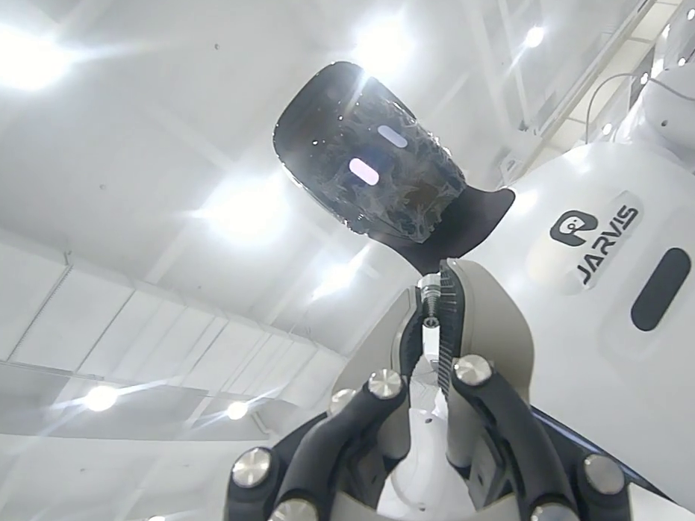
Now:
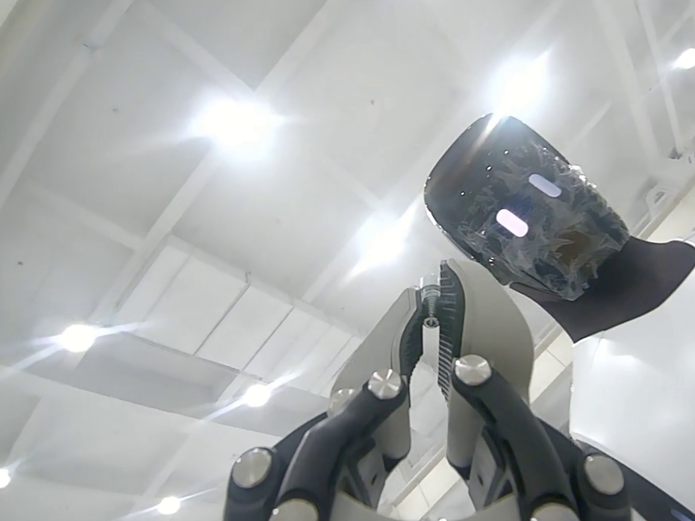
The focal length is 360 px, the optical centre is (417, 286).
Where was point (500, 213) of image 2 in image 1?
[352, 162]
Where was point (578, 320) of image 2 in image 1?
[426, 261]
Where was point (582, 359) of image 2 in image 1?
hidden
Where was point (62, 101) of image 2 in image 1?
out of view
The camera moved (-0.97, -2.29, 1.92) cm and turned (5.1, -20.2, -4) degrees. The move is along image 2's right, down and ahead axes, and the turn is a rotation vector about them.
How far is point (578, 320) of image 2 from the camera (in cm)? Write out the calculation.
Match in image 1: (426, 261)
Lens distortion: small
Without the rotation = (426, 261) rotated by (-5.1, 20.2, 4) degrees = (560, 298)
Shift in y = 298 - 320 = -22 px
Pixels from centre = 298 - 286 = 12 px
Depth = (focal length * move down - pixels from centre * move ahead) / shift = (360 * (-2.29) - 12 * 1.92) / (-22) = (-824.4 - 23.04) / (-22) = -847.44 / (-22) = 38.5 cm
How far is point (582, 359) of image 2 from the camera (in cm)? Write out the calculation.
Match in image 1: hidden, so can't triangulate
Estimated depth: about 35.1 cm
